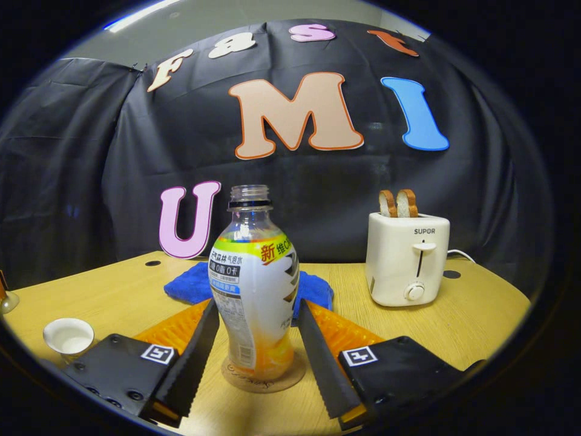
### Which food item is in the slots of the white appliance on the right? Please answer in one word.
Bread

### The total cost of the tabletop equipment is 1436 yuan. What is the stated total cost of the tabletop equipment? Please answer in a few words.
1436 yuan

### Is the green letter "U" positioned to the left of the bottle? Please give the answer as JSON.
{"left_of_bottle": true, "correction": "The letter U is pink, not green."}

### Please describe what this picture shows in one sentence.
A two-jawed gripper is positioned around a plastic bottle on a wooden table, with a white toaster, a small white cup and a blue cloth nearby, in front of a black curtain decorated with colorful letters.

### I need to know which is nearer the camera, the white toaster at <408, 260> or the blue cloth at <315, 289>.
The white toaster.

